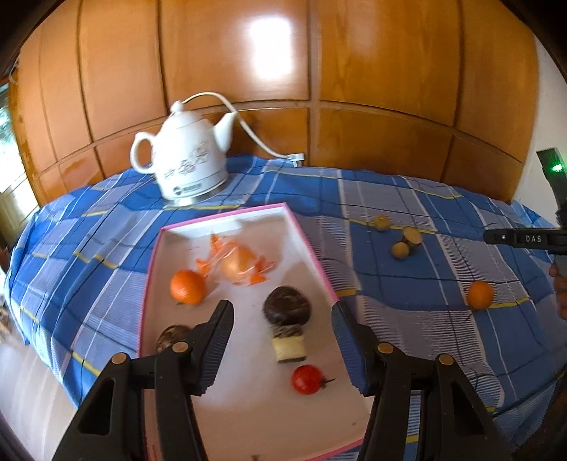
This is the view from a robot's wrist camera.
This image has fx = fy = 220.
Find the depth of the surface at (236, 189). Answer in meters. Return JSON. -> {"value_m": 0.415}
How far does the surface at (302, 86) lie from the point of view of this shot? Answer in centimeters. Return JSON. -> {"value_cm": 38.9}
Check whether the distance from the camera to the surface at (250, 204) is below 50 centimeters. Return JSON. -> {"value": true}
